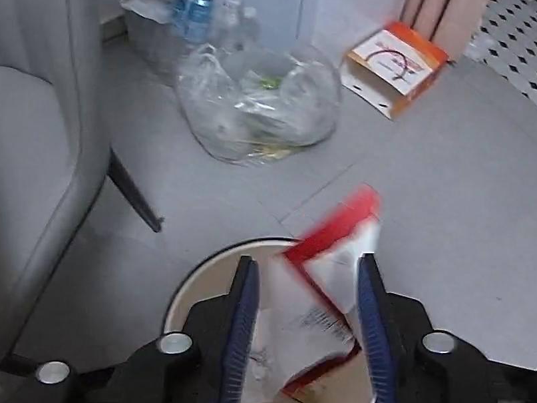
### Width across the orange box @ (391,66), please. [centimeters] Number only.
22.5

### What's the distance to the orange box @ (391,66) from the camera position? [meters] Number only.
1.092

